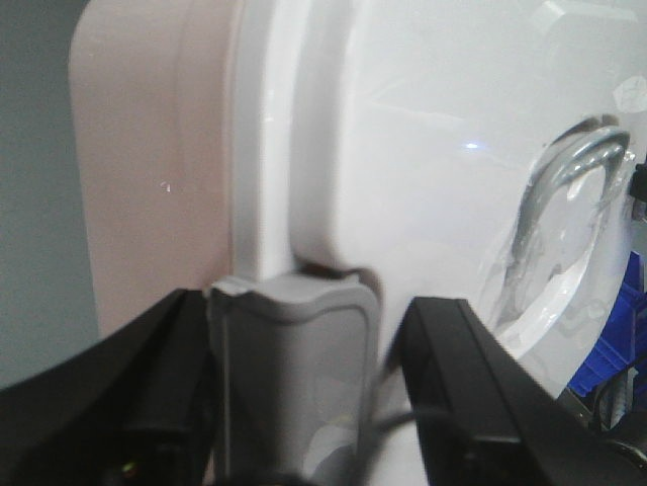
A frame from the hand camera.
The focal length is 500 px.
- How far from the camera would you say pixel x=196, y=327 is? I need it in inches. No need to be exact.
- Looks like 4 inches.
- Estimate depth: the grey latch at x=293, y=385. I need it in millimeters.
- Maybe 89 millimeters.
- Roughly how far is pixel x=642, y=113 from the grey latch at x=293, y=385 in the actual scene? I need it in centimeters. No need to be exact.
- Straight line: 19 centimeters.
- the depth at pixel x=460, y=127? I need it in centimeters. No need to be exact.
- 11 centimeters.
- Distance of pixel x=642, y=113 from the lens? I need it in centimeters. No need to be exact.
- 20 centimeters or so.
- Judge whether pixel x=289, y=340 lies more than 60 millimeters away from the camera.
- yes
